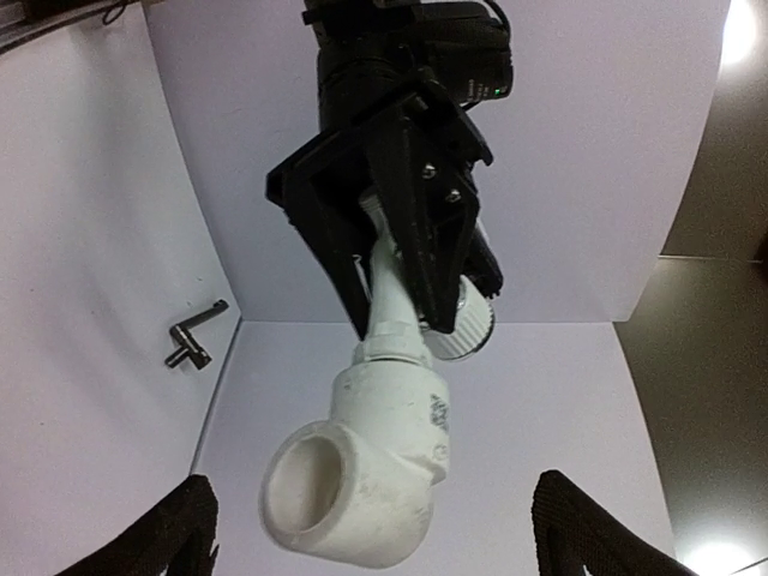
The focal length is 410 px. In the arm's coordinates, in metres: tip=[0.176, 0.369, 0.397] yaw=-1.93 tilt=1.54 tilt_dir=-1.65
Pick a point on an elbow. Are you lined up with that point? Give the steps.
Elbow: at (360, 480)
Where the gripper would land if lowered vertically: (384, 495)
Offset right in the picture ≈ -0.010 m
Offset up in the picture ≈ 0.011 m
Picture right, in the arm's axes = (cos(yaw), sin(yaw)) = (cos(-1.93), sin(-1.93)) = (-0.352, -0.936)
Picture up, in the arm's axes = (-sin(yaw), cos(yaw)) = (0.936, -0.352)
Move = offset right × picture right + offset up × picture up = -0.010 × (-0.352, -0.936) + 0.011 × (0.936, -0.352) = (0.014, 0.005) m
New position = tip + move = (0.176, 0.369) + (0.014, 0.005) = (0.190, 0.374) m
Length of the move = √(0.014² + 0.005²) = 0.015 m
Lined up (within 0.02 m)? 0.015 < 0.02, so yes
